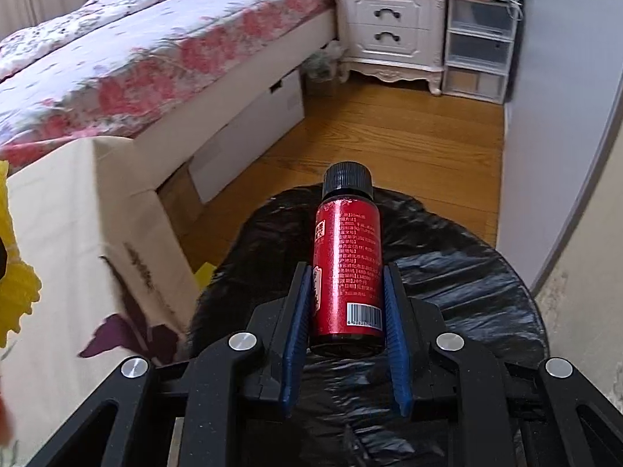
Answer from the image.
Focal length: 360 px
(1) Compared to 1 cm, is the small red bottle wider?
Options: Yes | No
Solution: Yes
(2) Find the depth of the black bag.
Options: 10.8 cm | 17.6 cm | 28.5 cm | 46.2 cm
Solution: 28.5 cm
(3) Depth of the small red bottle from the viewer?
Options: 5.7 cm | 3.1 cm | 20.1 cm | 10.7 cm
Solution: 10.7 cm
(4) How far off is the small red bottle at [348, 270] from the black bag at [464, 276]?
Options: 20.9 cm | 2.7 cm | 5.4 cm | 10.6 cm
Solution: 20.9 cm
